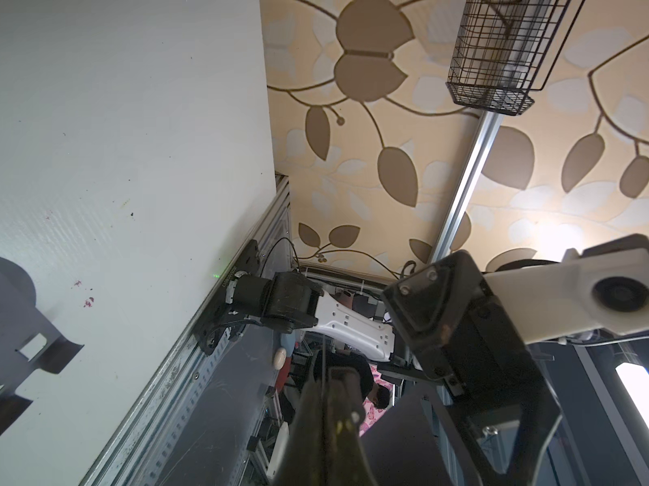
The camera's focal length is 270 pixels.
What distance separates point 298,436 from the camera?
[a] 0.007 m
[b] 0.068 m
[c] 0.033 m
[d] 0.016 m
b
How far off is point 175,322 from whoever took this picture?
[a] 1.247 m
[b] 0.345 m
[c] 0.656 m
b
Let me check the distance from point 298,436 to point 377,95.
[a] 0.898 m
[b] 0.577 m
b
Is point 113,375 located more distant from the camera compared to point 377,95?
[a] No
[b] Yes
a
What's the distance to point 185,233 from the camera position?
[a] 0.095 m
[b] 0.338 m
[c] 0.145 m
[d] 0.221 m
b
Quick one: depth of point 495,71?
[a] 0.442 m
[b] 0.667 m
a
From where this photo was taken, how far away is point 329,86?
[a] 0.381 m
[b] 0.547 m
b
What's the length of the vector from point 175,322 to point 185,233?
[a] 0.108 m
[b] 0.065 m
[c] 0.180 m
a
